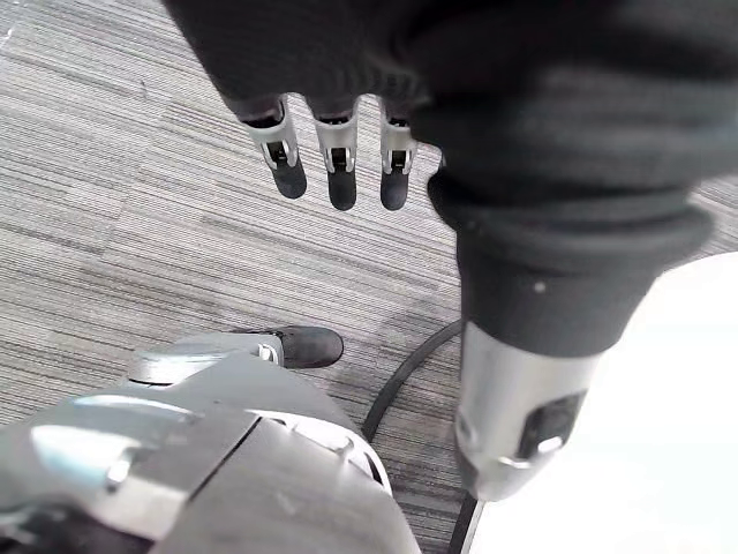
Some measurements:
Operator: I'm trying to figure out how much farther back the spot at pixel (126, 55) is than the spot at pixel (391, 507). Any idea?
1) 48 centimetres
2) 205 centimetres
3) 424 centimetres
4) 100 centimetres
Robot: 1
Operator: What is the depth value of the spot at pixel (134, 468)?
1) 19 centimetres
2) 4 centimetres
3) 9 centimetres
Robot: 3
Operator: Which is farther out, the grey striped floor @ (138, 231) or the spot at pixel (580, 361)?
1) the spot at pixel (580, 361)
2) the grey striped floor @ (138, 231)
Robot: 2
Operator: Depth to the spot at pixel (605, 338), please.
1) 12 centimetres
2) 6 centimetres
3) 9 centimetres
Robot: 2
Operator: Does the spot at pixel (306, 534) appear closer to the camera than the spot at pixel (242, 22) in this picture?
1) Yes
2) No
Robot: 2
Operator: Q: distance between the spot at pixel (605, 338) and the grey striped floor @ (138, 231)?
1) 115 centimetres
2) 67 centimetres
3) 23 centimetres
4) 39 centimetres
Robot: 2
